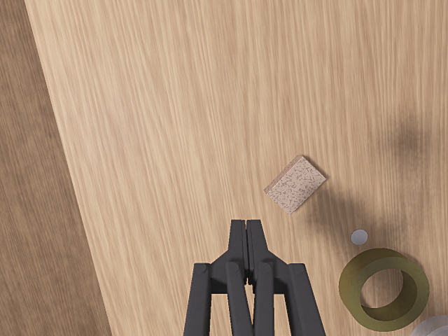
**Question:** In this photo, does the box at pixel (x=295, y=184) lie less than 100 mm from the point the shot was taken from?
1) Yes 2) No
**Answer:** 2) No

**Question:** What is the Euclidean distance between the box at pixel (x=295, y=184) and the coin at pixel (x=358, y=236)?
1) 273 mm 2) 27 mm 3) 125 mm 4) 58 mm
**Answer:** 3) 125 mm

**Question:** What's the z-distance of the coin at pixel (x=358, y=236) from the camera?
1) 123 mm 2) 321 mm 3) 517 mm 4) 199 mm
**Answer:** 2) 321 mm

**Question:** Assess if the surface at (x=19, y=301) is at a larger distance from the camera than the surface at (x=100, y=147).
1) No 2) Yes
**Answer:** 2) Yes

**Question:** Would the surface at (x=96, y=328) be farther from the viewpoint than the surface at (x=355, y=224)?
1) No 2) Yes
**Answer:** 2) Yes

